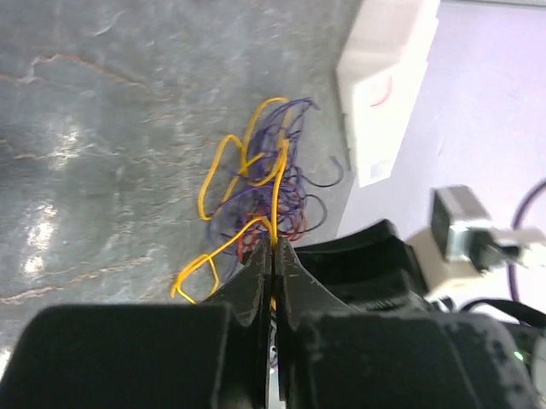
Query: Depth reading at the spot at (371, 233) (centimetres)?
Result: 26.2
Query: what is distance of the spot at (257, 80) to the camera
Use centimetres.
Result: 24.5
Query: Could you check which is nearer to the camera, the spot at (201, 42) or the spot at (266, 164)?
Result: spot at (201, 42)
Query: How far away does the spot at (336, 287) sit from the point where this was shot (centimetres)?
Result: 23.4
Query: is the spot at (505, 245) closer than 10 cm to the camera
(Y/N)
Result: N.
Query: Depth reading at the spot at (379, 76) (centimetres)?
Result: 37.8
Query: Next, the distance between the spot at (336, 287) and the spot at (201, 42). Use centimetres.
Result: 17.6
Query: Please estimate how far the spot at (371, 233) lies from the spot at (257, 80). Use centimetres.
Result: 14.5
